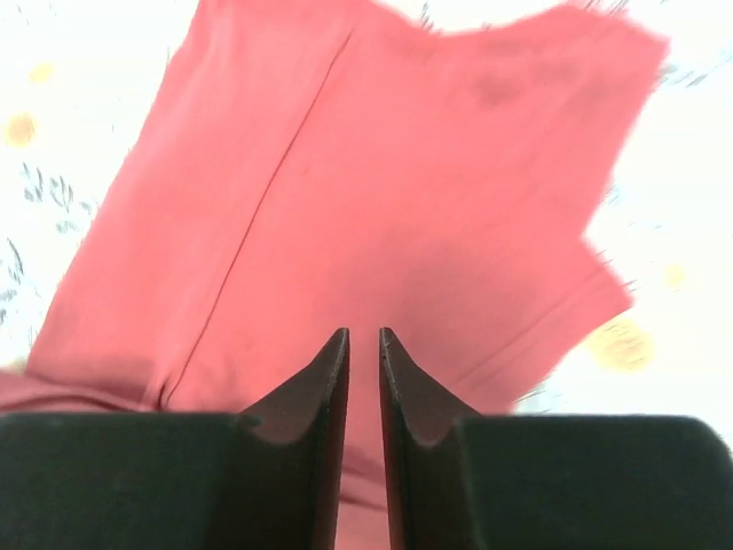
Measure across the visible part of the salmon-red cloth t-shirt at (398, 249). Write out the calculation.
Real span ≈ 25.9 cm
Opposite edges: (138, 141), (590, 329)
Span in the image = √((590 − 138)² + (329 − 141)²) = 490 px
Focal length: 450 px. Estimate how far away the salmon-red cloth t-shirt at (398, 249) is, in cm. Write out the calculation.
Distance from the camera = focal length × real span ÷ span in the image = 450 × 25.9 ÷ 490 = 23.8 cm
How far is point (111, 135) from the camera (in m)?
0.26
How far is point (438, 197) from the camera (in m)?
0.22
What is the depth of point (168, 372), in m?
0.24
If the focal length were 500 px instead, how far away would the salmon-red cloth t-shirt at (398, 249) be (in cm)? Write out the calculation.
Distance from the camera = focal length × real span ÷ span in the image = 500 × 25.9 ÷ 490 = 26.4 cm
